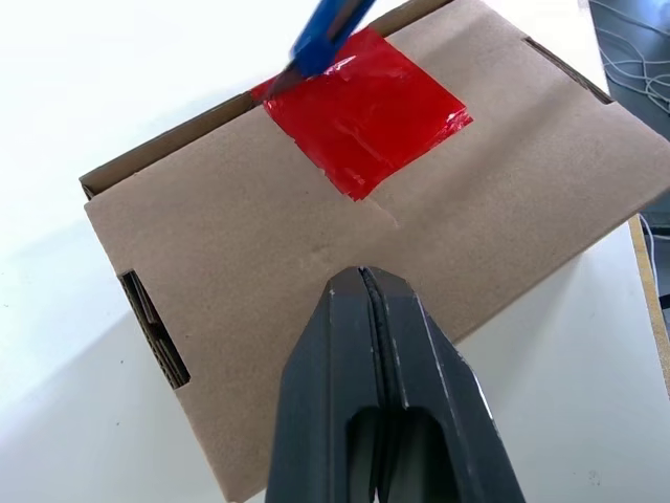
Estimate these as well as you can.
* **distance camera to the spot at (460, 370):** 6.3cm
* **the spot at (235, 409) / the spot at (269, 318) distance:** 2.2cm
* **the spot at (578, 80) depth:** 13.2cm
* **the spot at (269, 318) range from camera:** 10.1cm
* **nearer to lens (the spot at (386, 279) / the spot at (476, 187)):** the spot at (386, 279)
